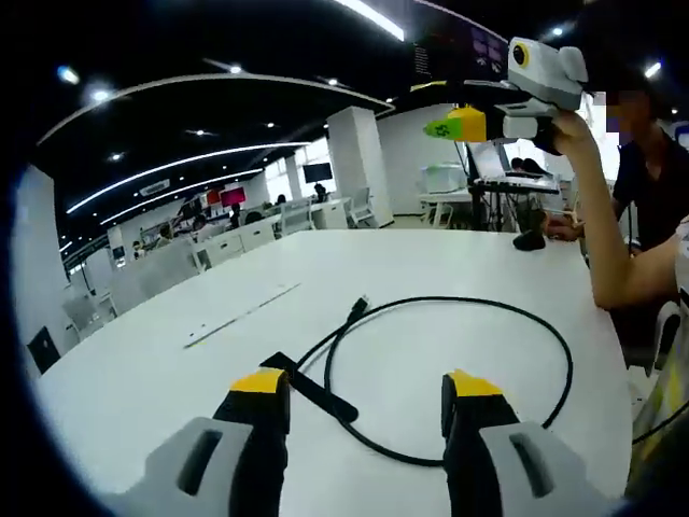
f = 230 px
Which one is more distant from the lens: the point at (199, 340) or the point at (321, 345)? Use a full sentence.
Given the point at (199, 340) and the point at (321, 345), the farther one from the lens is the point at (199, 340).
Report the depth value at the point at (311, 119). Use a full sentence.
The range from the camera to the point at (311, 119) is 408.8 cm.
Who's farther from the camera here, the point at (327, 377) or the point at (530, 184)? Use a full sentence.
Ranking the point at (327, 377) and the point at (530, 184) by depth, the farther comes out as the point at (530, 184).
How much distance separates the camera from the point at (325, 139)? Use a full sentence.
The estimated depth of the point at (325, 139) from the camera is 530.4 cm.
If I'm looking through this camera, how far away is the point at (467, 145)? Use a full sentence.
Measured from the camera, the point at (467, 145) is 67.2 cm away.
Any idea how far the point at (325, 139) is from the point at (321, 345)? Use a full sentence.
Measured in 3D, the distance from the point at (325, 139) to the point at (321, 345) is 617.1 cm.
